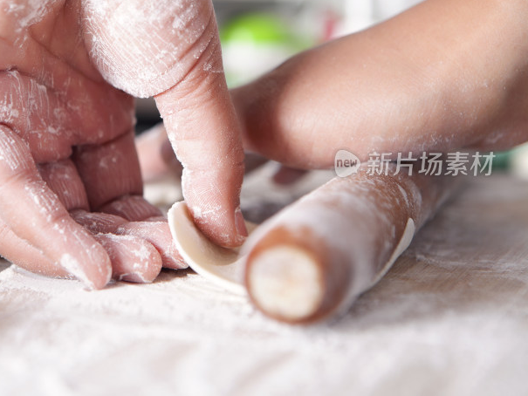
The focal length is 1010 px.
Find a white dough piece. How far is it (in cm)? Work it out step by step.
Position in the image: (206, 252)
Opposite edges: (168, 212), (246, 293)
Span in pixels = √((246 - 168)² + (293 - 212)²) = 112 px
Actual span ≈ 3.6 cm
Depth = focal length × actual span / span in pixels = 1010 × 3.6 / 112 = 32.5 cm
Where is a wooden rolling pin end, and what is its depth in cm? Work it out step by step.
Position in the image: (297, 276)
Opposite edges: (247, 261), (347, 291)
Span in pixels = √((347 - 247)² + (291 - 261)²) = 104 px
Actual span ≈ 2.8 cm
Depth = focal length × actual span / span in pixels = 1010 × 2.8 / 104 = 27.2 cm
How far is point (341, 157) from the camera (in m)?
0.36
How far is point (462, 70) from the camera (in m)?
0.35
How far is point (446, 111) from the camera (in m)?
0.35
